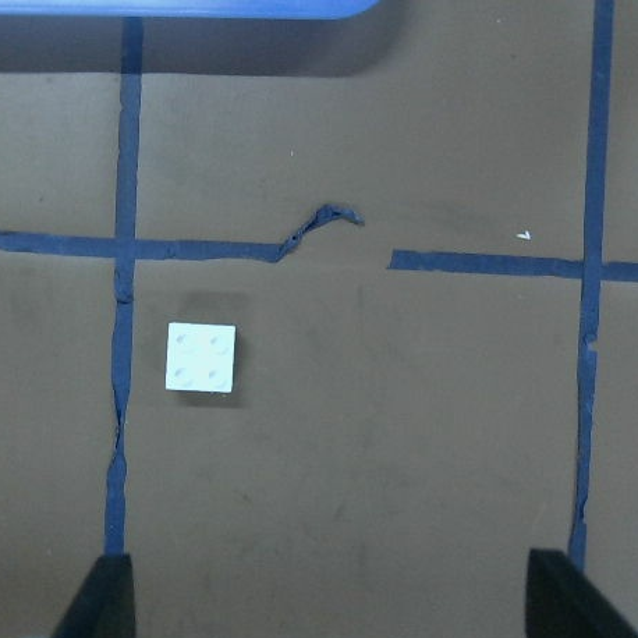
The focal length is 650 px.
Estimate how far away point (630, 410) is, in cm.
33.6
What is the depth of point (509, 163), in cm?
33.0
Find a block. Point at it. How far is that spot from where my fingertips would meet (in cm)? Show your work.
Where the fingertips would meet: pixel (326, 567), depth ~ 16.0 cm
Block: pixel (199, 348), depth ~ 31.1 cm
Forward = object depth - fingertip depth = 31.1 - 16.0 = 15.1 cm
Right of the fingertips ~ -5.0 cm
Down from the fingertips ~ -5.1 cm
Total distance = sqrt(forward**2 + right**2 + down**2) = sqrt(15.1**2 + (-5.0)**2 + (-5.1)**2) = 16.7 cm
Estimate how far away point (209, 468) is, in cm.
33.0
